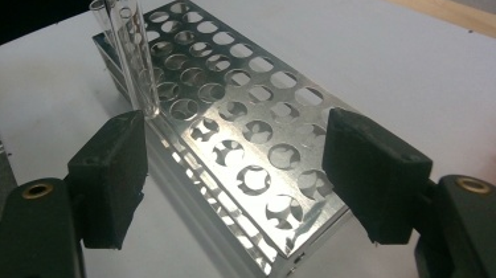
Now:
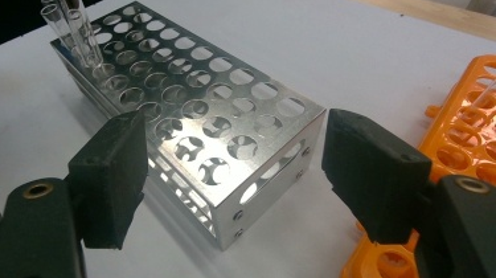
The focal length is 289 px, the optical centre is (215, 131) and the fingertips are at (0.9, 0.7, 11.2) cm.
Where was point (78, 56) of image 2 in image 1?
[121, 54]
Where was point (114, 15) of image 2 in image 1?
[161, 11]
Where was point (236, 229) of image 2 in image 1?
[288, 267]
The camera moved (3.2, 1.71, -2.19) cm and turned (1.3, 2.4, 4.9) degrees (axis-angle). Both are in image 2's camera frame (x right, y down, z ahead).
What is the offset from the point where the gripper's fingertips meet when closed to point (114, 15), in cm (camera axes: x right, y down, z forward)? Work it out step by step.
Match in image 1: (161, 11)
Lens distortion: small
With the camera's turn undone = (161, 11) rotated by (-1.3, -2.4, -4.9) degrees = (139, 23)
Disparity in x = 139 - 114 = 25 px
Pixels from centre = 139 - 215 = -76 px
Depth = (focal length * move right - pixels from centre * move ahead) / disparity = (289 * 3.2 - (-76) * (-2.19)) / 25 = (924.8 - 166.44) / 25 = 758.36 / 25 = 30.3 cm
Right of the camera: about -10.7 cm
Down from the camera: about -12.4 cm
From the fingertips = (right, down, depth) - fingertips = (-10.7, -12.4, 30.3) - (0.9, 0.7, 11.2) = (-11.6, -13.1, 19.1) cm
Between the fingers? no
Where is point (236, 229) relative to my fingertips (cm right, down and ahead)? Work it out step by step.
Match in image 1: (288, 267)
Lens distortion: small
With the camera's turn undone = (288, 267) rotated by (-1.3, -2.4, -4.9) degrees = (288, 267)
Disparity in x = 288 - 236 = 52 px
Pixels from centre = 288 - 215 = 73 px
Depth = (focal length * move right - pixels from centre * move ahead) / disparity = (289 * 3.2 - 73 * (-2.19)) / 52 = (924.8 - (-159.87)) / 52 = 1084.67 / 52 = 20.9 cm
Right of the camera = (x - centre x) * depth / focal length = (236 - 215) * 20.9 / 289 = 1.5 cm
Down from the camera = (y - centre y) * depth / focal length = (229 - 131) * 20.9 / 289 = 7.1 cm
From the fingertips = (right, down, depth) - fingertips = (1.5, 7.1, 20.9) - (0.9, 0.7, 11.2) = (0.6, 6.4, 9.7) cm
Between the fingers? no
